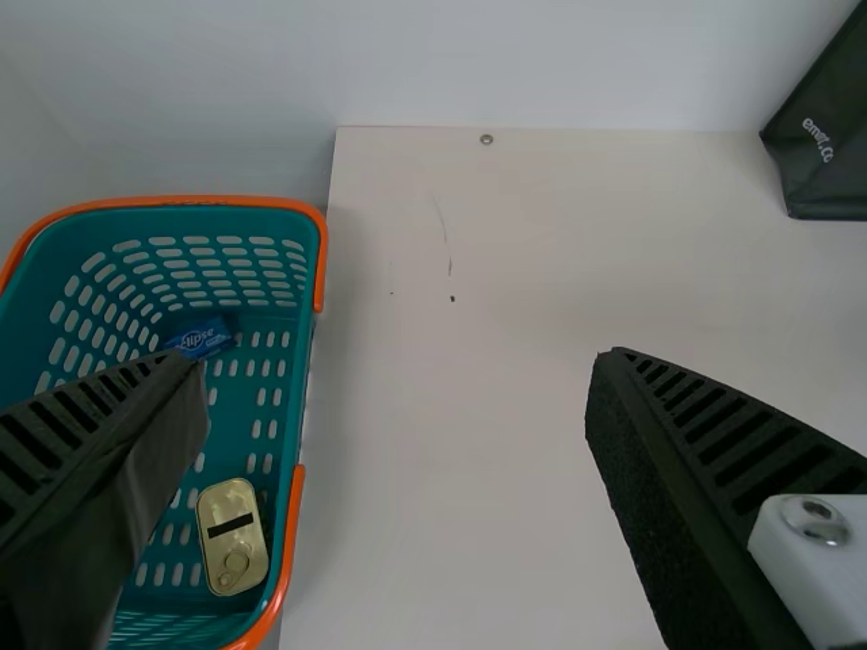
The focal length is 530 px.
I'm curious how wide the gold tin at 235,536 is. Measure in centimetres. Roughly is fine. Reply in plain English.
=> A grasp on the gold tin at 235,536 requires a jaw opening of about 6 cm.
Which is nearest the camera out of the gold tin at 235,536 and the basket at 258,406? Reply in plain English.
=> Of the gold tin at 235,536 and the basket at 258,406, the shallower in depth is the gold tin.
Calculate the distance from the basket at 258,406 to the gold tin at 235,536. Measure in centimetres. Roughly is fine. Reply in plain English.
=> Between the basket at 258,406 and the gold tin at 235,536, the distance is 15 cm.
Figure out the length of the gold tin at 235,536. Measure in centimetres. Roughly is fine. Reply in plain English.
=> Along its longest axis, the gold tin at 235,536 measures 10 cm.
